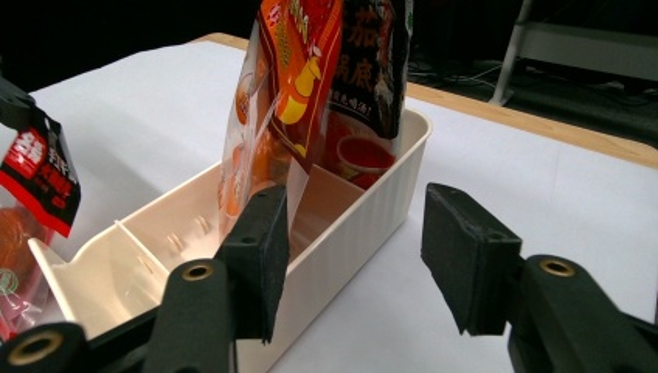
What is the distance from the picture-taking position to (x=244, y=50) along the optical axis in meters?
0.623

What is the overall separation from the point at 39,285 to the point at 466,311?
29.3cm

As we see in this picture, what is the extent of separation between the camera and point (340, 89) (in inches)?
8.80

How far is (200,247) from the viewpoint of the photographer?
277 mm

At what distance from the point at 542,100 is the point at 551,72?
0.246 meters

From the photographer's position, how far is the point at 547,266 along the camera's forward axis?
6.7 cm

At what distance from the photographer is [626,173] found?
1.068ft

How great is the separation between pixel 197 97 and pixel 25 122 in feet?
0.874

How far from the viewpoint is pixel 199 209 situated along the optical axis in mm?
277

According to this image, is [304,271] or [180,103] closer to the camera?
[304,271]

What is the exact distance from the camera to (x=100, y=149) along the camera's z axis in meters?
0.400

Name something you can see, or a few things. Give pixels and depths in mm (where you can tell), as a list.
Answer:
- orange bag (287, 94)
- dark bag (373, 62): 199 mm

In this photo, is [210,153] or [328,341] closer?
[328,341]

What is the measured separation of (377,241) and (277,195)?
0.169m

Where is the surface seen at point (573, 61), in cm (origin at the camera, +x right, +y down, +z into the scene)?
(103.3, -52.7, 141.1)

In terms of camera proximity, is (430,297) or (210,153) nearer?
(430,297)

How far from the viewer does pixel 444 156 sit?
0.357 m

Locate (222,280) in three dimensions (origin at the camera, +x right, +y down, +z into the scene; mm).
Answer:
(-20, 18, 64)
